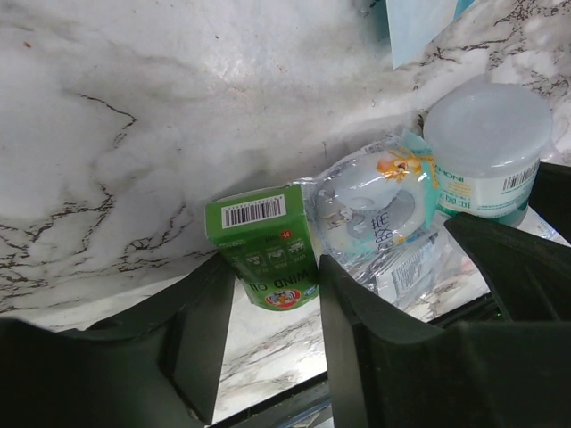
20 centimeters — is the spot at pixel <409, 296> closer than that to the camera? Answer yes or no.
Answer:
no
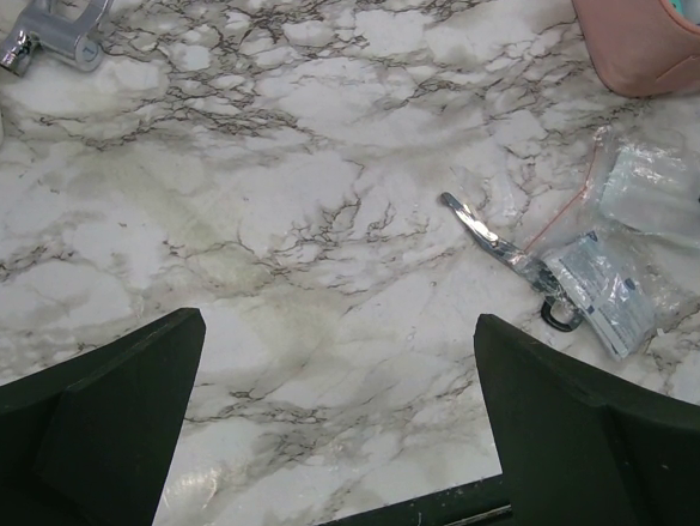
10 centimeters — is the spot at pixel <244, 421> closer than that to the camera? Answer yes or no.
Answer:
no
